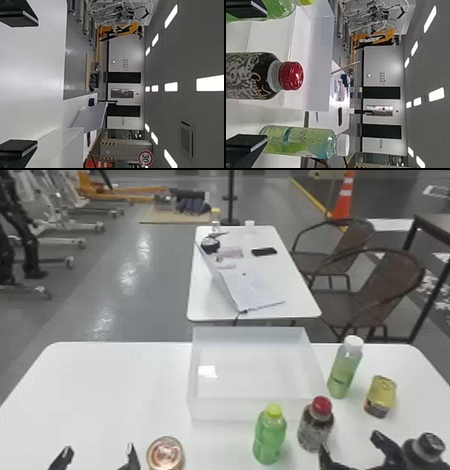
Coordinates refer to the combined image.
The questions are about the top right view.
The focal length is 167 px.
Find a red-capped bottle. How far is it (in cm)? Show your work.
Location: (242, 76)
Edges: (255, 52), (255, 99)
Apparent span = 99 - 52 = 47 px
Real span ≈ 6.3 cm
Distance from the camera = focal length × real span / apparent span = 167 × 6.3 / 47 = 22.4 cm
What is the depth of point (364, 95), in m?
10.916
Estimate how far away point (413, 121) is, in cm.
793.8
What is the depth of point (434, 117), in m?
4.921
